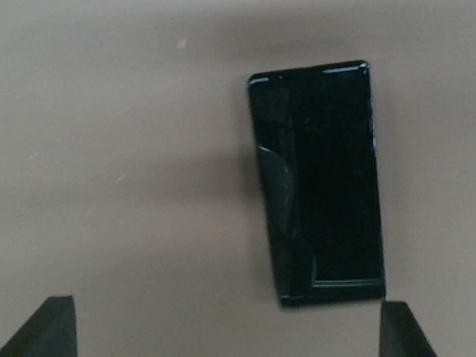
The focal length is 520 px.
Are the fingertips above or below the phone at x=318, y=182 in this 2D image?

In the 2D image, the fingertips are below the phone at x=318, y=182.

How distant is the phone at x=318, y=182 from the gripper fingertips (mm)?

About 158 mm straight-line.

